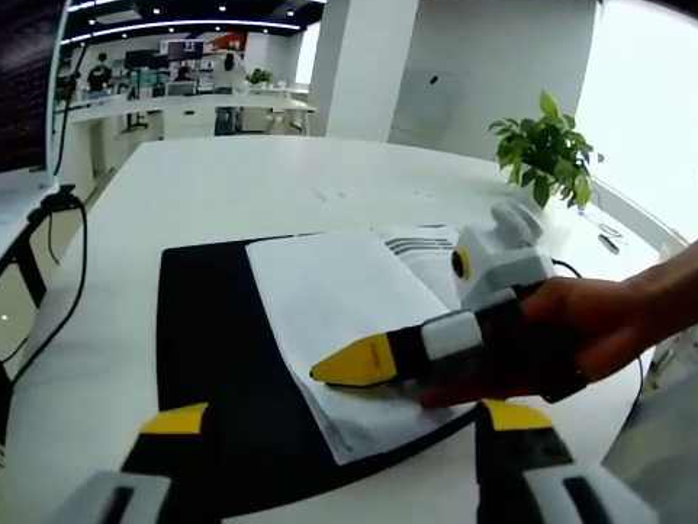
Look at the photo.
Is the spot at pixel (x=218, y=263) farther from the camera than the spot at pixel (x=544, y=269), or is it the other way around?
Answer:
That would be the spot at pixel (x=218, y=263).
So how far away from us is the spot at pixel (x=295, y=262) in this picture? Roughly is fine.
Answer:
Roughly 0.37 m.
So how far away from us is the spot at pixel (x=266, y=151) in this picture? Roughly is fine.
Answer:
Its depth is about 0.81 m.
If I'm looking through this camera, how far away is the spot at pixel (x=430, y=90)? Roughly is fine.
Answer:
The depth is 3.02 m.
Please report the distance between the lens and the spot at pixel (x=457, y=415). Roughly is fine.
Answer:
The depth is 0.22 m.
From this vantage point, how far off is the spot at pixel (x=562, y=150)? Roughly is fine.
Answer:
The camera is 0.73 m from the spot at pixel (x=562, y=150).
